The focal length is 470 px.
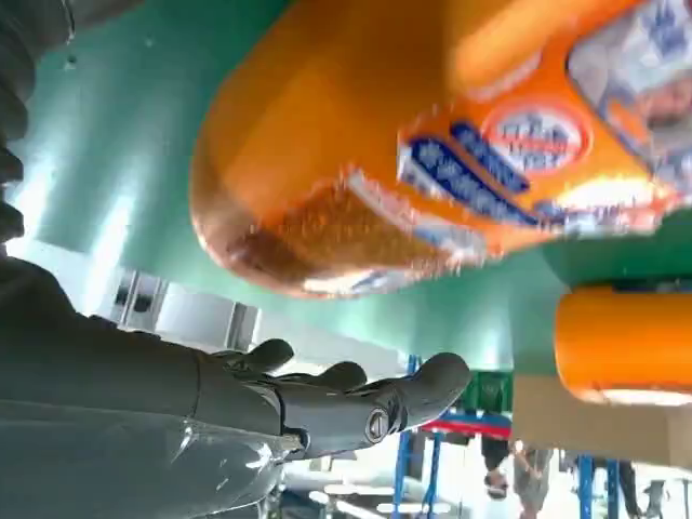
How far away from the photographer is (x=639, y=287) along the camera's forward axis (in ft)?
0.99

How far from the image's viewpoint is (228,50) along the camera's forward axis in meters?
0.16

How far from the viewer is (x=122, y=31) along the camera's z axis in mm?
156

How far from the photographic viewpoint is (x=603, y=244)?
0.26 meters
